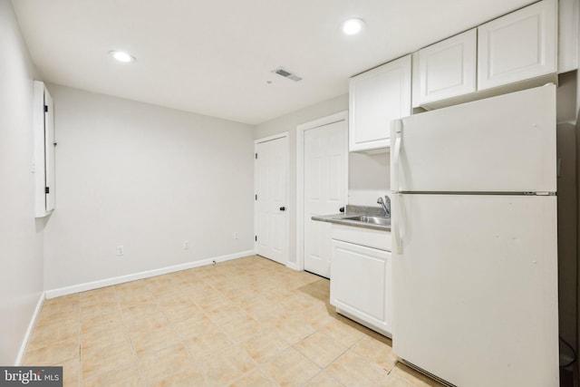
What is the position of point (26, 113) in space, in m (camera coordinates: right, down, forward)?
(-2.13, -0.64, 1.97)

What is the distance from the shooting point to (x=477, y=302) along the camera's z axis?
4.36ft

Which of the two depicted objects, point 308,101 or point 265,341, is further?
point 308,101

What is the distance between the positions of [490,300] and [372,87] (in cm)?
187

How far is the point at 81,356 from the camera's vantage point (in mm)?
1759

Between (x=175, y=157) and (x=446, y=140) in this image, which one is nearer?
(x=446, y=140)

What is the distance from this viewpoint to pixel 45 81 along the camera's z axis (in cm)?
265

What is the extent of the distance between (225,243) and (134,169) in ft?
5.72

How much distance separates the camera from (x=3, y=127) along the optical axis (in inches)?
53.9

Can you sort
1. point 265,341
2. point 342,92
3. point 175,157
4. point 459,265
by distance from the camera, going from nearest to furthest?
1. point 459,265
2. point 265,341
3. point 342,92
4. point 175,157

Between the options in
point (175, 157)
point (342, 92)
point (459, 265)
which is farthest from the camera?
point (175, 157)

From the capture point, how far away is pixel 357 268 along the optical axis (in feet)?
6.80

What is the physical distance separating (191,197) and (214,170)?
1.84 ft

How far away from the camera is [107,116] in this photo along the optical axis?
10.0ft

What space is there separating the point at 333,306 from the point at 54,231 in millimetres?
3177

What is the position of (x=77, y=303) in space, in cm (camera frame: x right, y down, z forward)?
(-226, 117, 259)

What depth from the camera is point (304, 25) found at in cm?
176

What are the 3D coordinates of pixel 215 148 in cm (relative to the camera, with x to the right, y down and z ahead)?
(-122, -74, 398)

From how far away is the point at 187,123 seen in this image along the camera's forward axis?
12.1 feet

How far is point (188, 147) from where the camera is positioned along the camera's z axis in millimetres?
3709

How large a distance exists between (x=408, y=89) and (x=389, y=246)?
1.32m

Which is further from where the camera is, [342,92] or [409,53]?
[342,92]

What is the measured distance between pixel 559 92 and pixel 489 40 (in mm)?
556
